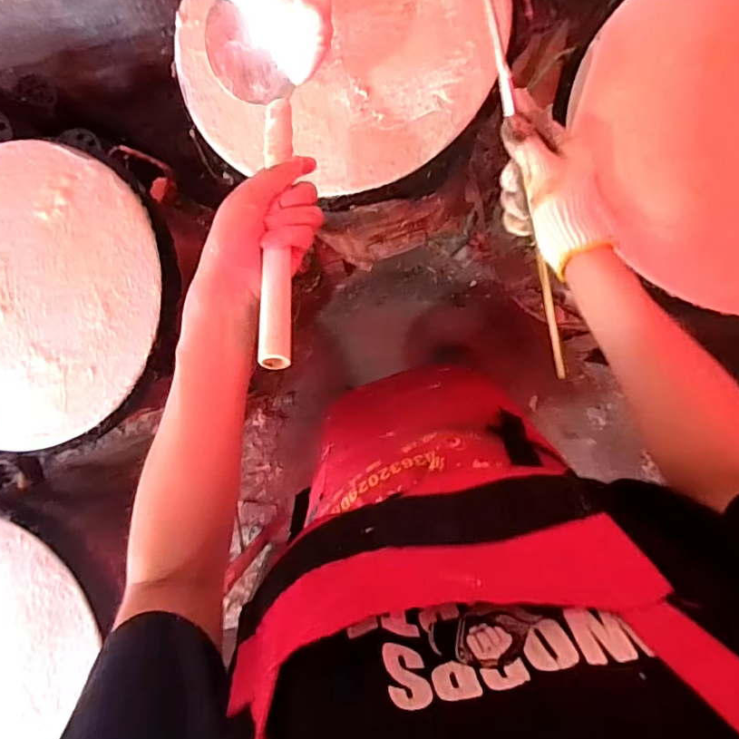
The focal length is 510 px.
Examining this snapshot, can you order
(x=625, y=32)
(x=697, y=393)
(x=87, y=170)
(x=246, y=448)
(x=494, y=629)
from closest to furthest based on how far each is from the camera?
(x=494, y=629) → (x=697, y=393) → (x=625, y=32) → (x=87, y=170) → (x=246, y=448)

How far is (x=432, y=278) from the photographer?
4.726 feet

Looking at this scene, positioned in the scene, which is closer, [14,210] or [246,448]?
[14,210]

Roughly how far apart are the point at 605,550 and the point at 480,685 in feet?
0.344

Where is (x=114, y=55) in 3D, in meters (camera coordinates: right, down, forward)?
(-0.783, -0.962, 1.411)

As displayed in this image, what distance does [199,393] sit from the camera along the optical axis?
34.4cm

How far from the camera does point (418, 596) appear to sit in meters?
0.269

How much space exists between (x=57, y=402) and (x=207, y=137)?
369 mm

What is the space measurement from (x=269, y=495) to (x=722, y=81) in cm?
133.3

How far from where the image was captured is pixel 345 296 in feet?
4.720

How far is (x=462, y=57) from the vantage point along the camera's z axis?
542 millimetres

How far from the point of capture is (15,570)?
61.7 centimetres

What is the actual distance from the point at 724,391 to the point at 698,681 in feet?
0.752

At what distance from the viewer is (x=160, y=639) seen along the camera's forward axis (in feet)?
1.030

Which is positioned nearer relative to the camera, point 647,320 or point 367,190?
point 647,320

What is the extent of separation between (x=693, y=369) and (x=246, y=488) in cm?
127.6

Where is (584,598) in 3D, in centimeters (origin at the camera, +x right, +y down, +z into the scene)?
(10.5, 11.2, 28.1)

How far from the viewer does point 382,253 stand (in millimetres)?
1006

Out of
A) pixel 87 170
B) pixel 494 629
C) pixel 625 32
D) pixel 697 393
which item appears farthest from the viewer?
pixel 87 170

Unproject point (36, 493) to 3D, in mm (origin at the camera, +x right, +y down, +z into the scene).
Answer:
(-492, 181, 720)

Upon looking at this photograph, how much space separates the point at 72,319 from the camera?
1.910 feet

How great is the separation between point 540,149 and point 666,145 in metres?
0.207

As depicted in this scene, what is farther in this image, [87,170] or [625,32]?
[87,170]
